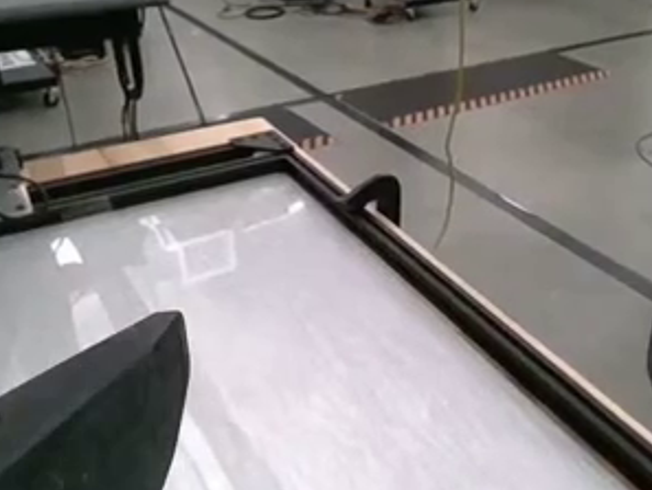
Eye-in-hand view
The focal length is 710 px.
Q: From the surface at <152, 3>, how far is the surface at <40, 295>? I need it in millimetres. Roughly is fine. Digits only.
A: 613
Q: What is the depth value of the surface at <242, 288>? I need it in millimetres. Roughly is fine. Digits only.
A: 643
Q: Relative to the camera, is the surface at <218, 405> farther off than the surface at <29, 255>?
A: No
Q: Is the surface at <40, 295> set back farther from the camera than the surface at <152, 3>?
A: No
